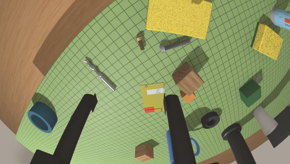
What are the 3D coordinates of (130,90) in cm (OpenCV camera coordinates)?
(-3.3, 1.9, 28.4)

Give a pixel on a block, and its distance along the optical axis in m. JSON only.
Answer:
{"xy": [187, 97], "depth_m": 0.266}

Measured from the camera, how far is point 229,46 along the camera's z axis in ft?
0.747

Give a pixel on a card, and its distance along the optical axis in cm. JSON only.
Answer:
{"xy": [153, 97], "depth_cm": 29.4}

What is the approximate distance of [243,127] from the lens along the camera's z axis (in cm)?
39.9

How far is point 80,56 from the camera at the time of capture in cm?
23.7

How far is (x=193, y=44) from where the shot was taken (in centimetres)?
22.8

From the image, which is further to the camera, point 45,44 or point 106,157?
point 45,44

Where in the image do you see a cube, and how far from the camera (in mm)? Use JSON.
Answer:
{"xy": [187, 79], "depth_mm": 221}

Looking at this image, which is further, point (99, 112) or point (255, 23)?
point (99, 112)

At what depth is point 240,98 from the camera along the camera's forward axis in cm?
30.9

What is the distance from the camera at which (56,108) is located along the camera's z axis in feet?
1.046

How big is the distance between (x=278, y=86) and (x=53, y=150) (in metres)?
1.112

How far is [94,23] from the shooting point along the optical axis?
0.671 ft

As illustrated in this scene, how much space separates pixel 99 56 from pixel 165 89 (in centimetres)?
16.2

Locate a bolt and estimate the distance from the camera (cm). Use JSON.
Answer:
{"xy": [140, 42], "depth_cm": 21.8}

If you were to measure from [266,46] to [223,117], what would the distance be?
0.260 m

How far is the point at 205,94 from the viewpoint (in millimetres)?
295

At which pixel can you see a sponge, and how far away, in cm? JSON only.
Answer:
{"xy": [179, 17], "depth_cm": 16.9}

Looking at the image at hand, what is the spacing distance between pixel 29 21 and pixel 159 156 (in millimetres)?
1551

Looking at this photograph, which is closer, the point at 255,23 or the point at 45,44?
the point at 255,23

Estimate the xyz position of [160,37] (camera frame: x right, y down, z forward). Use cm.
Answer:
(2.9, -8.2, 22.3)
